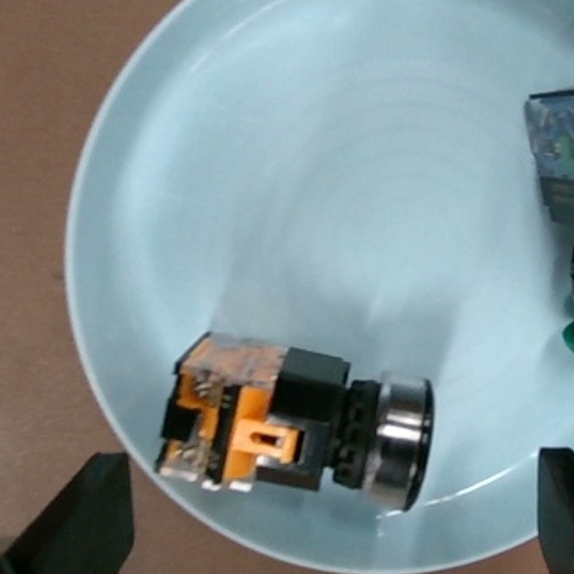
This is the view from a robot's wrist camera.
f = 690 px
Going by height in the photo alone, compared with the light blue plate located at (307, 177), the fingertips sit lower.
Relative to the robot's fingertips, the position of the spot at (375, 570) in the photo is lower.
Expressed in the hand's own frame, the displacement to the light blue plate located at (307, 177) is 1cm left, 7cm up and 4cm forward.
